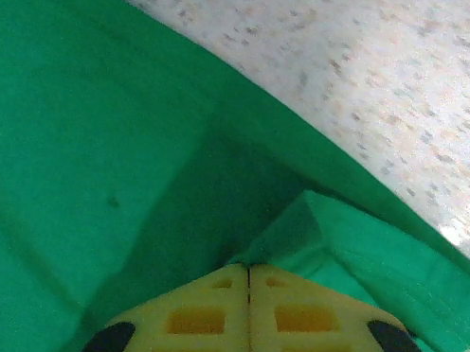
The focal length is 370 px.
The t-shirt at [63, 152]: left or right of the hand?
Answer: The lateral correction needed for the t-shirt at [63, 152] is to the left.
